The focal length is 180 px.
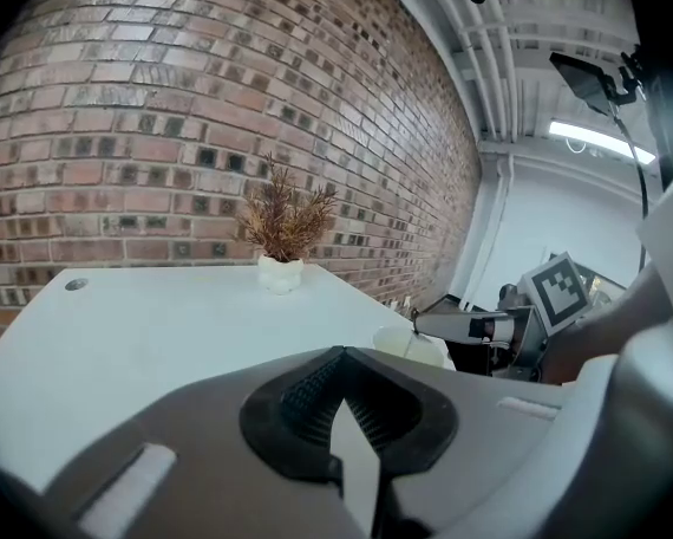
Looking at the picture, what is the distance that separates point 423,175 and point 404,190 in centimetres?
25.3

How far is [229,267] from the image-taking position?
0.468 m

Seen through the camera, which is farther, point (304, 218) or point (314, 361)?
point (304, 218)

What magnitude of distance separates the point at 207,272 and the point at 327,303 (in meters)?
0.323

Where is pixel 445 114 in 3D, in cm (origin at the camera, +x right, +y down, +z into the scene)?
(82.6, -117.6, 94.6)

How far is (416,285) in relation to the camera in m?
1.542

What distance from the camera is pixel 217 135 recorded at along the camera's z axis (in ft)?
1.079

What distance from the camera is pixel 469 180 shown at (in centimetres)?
176.1

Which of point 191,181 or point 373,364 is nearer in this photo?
point 373,364

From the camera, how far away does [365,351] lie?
0.100 meters

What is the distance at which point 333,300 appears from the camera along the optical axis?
17.49 inches

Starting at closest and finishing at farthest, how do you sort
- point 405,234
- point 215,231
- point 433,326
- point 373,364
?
point 373,364, point 433,326, point 215,231, point 405,234

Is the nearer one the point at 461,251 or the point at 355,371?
the point at 355,371

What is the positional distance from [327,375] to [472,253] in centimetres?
328.4

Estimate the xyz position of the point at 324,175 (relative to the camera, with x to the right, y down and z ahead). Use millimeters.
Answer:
(-44, -324, 569)

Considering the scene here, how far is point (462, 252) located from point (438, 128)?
7.431 feet

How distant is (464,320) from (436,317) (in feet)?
0.104

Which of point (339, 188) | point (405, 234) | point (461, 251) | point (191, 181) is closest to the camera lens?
point (191, 181)

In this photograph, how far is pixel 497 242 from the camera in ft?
6.855

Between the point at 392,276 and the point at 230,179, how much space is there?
1035 mm

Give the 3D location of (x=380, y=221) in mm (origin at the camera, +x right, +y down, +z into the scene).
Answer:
(223, -241, 864)

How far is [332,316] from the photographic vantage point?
1.234 feet

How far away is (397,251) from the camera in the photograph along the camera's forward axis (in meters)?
1.083
